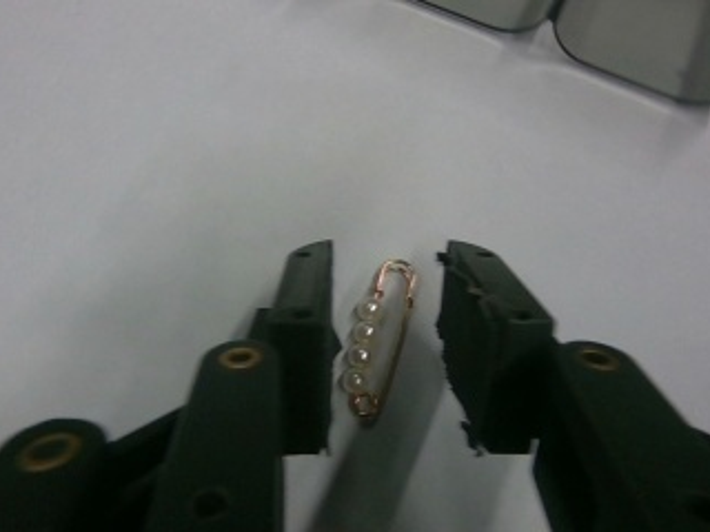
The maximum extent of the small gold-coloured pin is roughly 39 mm.
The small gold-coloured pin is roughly 13 mm across.
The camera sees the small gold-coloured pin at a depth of 115 mm.
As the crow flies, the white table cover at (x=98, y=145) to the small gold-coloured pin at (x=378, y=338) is 93 mm.
